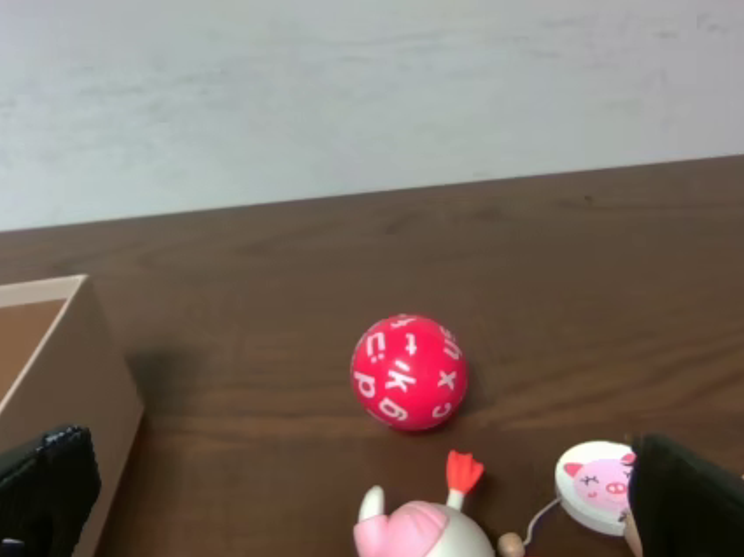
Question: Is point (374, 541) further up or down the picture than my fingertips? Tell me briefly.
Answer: Point (374, 541) is further down in the picture.

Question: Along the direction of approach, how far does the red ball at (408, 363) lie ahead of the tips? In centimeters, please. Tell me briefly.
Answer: 16.7 cm forward.

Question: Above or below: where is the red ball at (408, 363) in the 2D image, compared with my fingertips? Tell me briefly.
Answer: The red ball at (408, 363) appears above the fingertips in the 2D image.

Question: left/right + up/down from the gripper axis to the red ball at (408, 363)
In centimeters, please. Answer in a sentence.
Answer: You'd move 2.5 cm to the right and 9.0 cm down.

